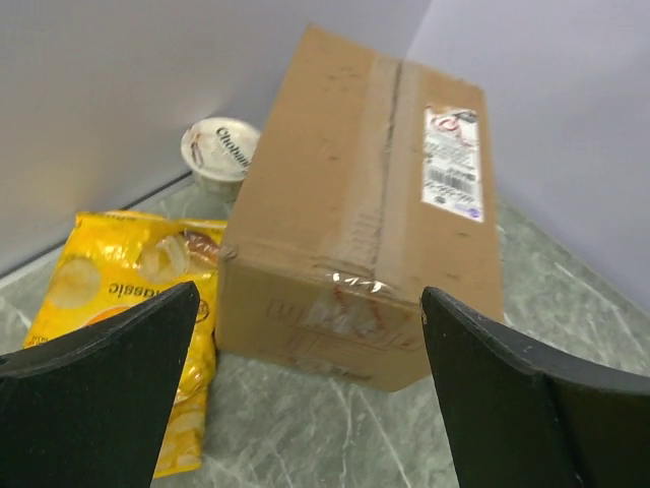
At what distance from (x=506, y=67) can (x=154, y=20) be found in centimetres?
45.9

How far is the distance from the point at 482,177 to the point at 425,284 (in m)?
0.124

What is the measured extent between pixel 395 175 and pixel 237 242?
127mm

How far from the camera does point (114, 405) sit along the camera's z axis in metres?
0.092

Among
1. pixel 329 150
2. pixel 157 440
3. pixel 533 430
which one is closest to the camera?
pixel 533 430

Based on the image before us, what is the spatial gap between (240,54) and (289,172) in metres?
0.207

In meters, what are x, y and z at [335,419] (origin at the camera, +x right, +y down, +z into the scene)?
(0.011, 0.164, 0.376)

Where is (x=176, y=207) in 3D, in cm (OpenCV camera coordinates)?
(-16.7, -4.4, 45.0)

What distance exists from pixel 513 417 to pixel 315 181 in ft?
0.689

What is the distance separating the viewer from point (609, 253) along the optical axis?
0.585m

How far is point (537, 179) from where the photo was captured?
0.600m

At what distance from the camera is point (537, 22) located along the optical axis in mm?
495

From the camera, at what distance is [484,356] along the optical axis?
0.090 metres

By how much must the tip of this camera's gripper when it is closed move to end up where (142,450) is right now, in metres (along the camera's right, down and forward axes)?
(-0.043, 0.037, -0.043)

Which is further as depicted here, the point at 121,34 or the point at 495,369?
the point at 121,34

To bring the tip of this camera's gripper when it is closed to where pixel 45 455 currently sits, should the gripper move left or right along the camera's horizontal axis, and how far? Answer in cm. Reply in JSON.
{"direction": "left", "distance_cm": 4.4}

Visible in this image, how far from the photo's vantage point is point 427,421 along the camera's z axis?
0.396 metres

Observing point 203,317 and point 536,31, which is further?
point 536,31

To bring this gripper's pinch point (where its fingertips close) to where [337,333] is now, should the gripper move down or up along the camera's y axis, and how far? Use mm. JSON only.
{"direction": "down", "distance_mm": 45}

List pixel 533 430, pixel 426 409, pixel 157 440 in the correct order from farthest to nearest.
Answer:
pixel 426 409 → pixel 157 440 → pixel 533 430

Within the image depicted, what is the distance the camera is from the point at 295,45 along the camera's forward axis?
0.449m

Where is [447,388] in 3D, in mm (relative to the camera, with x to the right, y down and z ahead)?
(37, 42, 117)

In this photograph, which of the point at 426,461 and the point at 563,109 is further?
the point at 563,109

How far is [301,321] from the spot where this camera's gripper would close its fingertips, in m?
0.133

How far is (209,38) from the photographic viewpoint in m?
0.356

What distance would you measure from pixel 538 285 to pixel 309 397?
1.144 feet

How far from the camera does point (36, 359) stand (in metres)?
0.078
